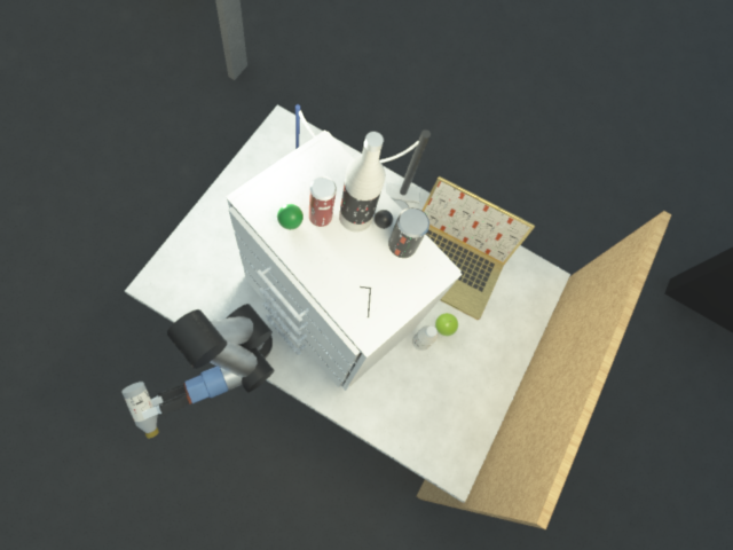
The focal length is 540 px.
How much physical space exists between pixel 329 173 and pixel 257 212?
18.9 cm

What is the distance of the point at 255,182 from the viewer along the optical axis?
47.12 inches

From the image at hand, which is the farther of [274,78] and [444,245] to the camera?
[274,78]

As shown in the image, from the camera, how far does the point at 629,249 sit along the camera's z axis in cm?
143.7

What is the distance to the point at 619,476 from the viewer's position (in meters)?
2.243

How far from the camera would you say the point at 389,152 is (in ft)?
8.642

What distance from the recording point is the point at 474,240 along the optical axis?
1730 millimetres

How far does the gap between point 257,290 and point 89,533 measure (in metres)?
1.163

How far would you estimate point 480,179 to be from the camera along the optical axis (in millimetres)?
2648

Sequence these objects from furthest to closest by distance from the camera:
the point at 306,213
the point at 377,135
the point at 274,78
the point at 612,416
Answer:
the point at 274,78 > the point at 612,416 > the point at 306,213 > the point at 377,135

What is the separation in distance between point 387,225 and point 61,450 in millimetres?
1646

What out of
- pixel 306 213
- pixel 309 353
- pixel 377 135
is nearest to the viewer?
pixel 377 135

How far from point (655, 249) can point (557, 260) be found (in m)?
1.249

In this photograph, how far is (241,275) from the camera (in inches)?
64.72

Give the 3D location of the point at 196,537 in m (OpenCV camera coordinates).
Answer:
(-0.623, 0.963, 1.972)

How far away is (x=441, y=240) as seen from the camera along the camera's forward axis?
1.756m

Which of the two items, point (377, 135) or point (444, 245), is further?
point (444, 245)

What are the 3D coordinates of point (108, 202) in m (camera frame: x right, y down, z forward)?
(-1.136, -0.320, 2.367)

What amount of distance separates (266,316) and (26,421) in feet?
3.917

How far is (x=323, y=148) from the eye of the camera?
124.9 cm

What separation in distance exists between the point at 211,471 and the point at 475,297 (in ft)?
3.970

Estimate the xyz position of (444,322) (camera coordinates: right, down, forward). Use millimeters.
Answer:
(234, 142, 1608)
